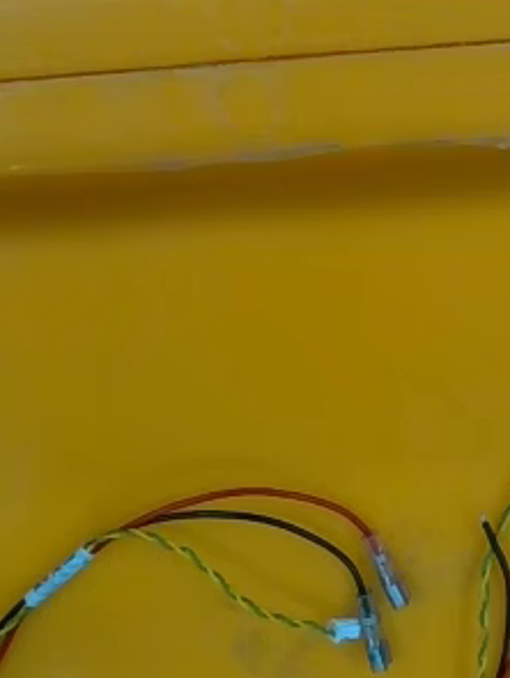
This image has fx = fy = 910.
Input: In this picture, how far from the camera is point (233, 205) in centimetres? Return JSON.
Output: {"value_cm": 22.6}
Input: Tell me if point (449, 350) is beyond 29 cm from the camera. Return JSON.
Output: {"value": false}
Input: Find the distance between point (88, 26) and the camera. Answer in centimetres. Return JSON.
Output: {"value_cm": 15.8}
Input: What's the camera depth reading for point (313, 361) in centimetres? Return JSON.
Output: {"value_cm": 23.2}
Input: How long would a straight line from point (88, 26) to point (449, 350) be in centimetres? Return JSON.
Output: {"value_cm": 11.8}
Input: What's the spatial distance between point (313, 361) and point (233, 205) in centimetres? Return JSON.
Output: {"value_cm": 4.4}
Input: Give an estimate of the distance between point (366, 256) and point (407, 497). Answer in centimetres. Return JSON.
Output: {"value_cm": 6.5}
